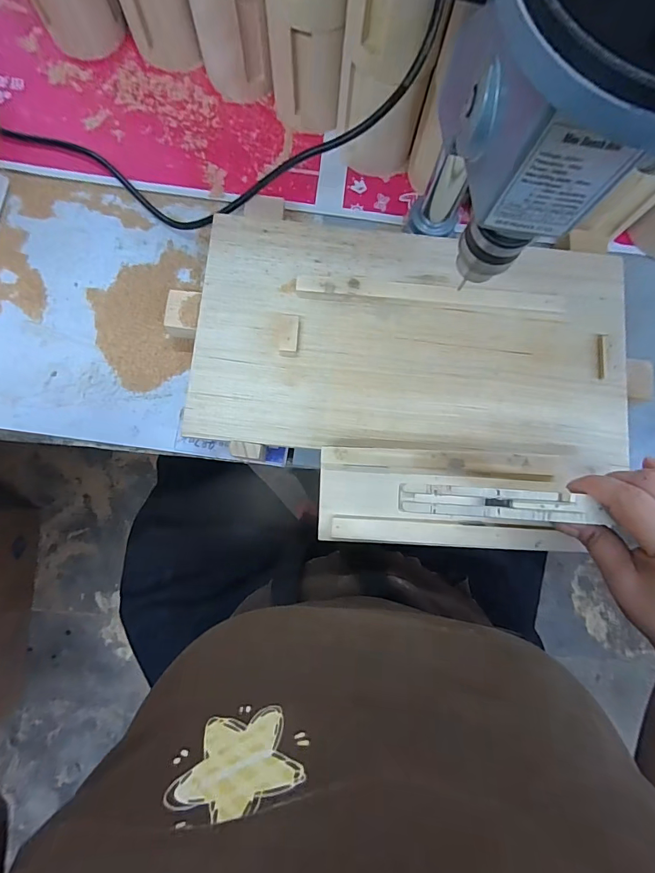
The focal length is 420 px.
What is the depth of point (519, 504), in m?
0.252
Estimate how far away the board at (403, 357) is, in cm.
36.6
